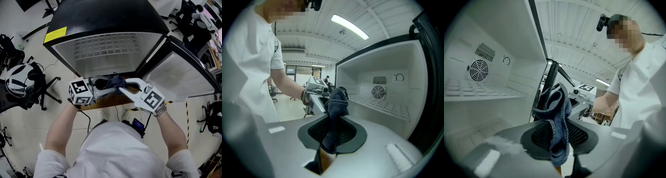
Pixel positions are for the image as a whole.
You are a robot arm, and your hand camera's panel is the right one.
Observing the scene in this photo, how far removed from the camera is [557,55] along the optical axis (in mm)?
2591

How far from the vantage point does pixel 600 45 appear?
1.18 m

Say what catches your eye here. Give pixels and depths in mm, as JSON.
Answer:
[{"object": "cloth", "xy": [557, 116], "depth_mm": 96}]

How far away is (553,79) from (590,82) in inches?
155.09

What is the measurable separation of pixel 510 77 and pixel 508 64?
0.250 ft

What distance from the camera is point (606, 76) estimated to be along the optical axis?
2.47 meters

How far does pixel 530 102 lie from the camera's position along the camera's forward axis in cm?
25.5

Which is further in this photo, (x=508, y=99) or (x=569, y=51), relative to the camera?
(x=569, y=51)

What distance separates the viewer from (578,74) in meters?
3.42

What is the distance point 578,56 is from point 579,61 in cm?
39.9

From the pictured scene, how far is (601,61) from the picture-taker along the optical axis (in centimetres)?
168.2

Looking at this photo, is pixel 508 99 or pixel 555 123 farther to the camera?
pixel 508 99

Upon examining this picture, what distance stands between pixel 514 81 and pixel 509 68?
89mm

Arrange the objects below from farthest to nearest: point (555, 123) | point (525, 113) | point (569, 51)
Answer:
point (569, 51)
point (525, 113)
point (555, 123)

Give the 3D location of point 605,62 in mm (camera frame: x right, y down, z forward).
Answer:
(2028, -1092, 1657)

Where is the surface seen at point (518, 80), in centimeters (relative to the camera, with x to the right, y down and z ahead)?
(-19.0, -4.6, 26.1)

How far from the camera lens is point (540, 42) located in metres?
0.15

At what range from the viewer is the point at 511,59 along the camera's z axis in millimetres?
254
